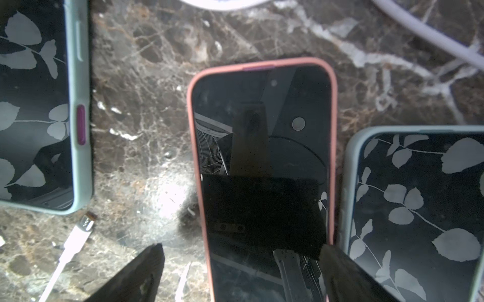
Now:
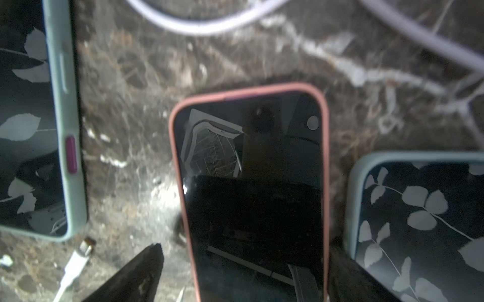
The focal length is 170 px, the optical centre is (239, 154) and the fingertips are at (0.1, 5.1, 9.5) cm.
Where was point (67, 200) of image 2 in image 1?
[74, 171]
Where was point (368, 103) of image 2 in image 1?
[367, 83]
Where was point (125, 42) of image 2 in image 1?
[142, 16]
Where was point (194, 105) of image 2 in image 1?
[213, 74]
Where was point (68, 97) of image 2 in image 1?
[82, 66]
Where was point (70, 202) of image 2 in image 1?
[78, 174]
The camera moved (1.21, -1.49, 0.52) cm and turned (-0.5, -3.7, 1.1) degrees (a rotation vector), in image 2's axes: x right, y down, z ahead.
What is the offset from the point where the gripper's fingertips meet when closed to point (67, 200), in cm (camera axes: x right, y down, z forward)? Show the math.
Match in image 1: (74, 171)
Lens distortion: small, but non-square pixels can throw off triangulation
Depth ≈ 9.8 cm
Right of the camera ≈ -10.0 cm
Down from the camera ≈ 2.5 cm
Offset = (right, down, depth) − fingertips = (-10.0, 2.5, 9.8) − (0.1, 5.1, 9.5) = (-10.1, -2.6, 0.3) cm
Would closing now pinch that exact spot? no
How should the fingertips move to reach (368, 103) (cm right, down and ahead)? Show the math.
Match in image 1: (367, 83)
Lens distortion: small
With the camera's turn undone = (367, 83) rotated by (0.5, 3.7, -1.1) degrees = (384, 75)
Shift in y = 75 − 103 = -28 px
Pixels from centre = 75 − 154 = -79 px
Depth = (focal length × move down − pixels from centre × move ahead) ÷ shift = (170 × (-1.49) − (-79) × 0.52) ÷ (-28) = (-253.3 − (-41.08)) ÷ (-28) = -212.22 ÷ (-28) = 7.6 cm
Right of the camera ≈ 5.8 cm
Down from the camera ≈ -2.1 cm
Offset = (right, down, depth) − fingertips = (5.8, -2.1, 7.6) − (0.1, 5.1, 9.5) = (5.7, -7.2, -1.9) cm
Would closing now pinch that exact spot? no
